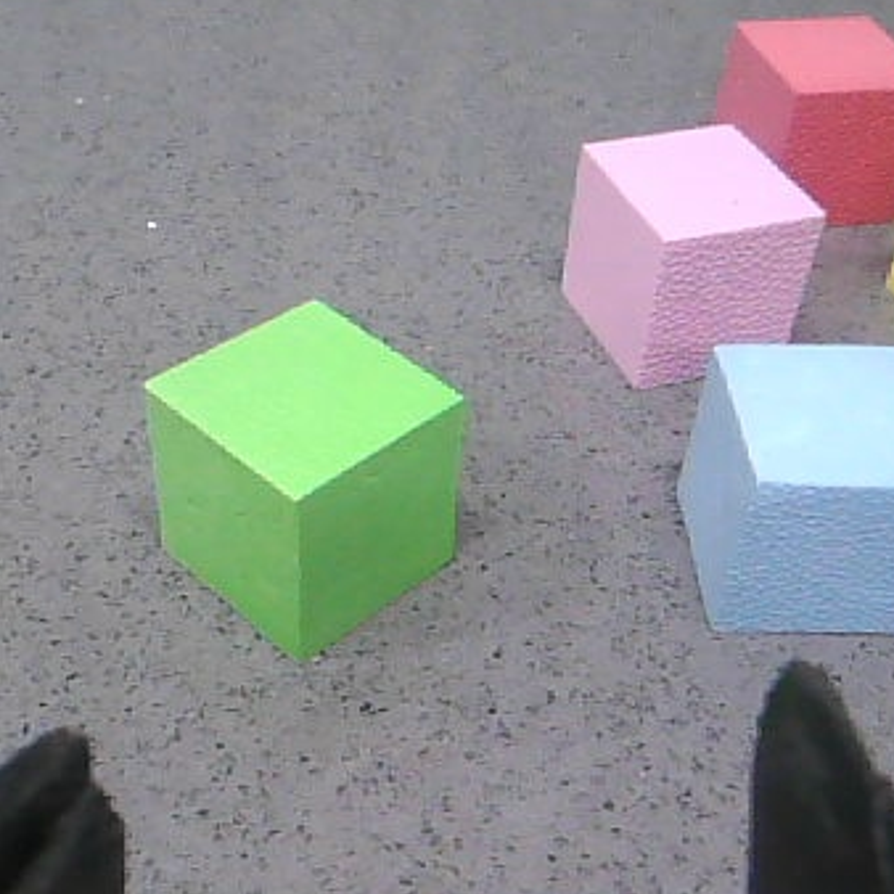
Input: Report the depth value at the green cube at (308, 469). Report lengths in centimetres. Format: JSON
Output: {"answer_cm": 31.6}
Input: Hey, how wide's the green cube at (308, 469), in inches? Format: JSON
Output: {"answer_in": 3.6}
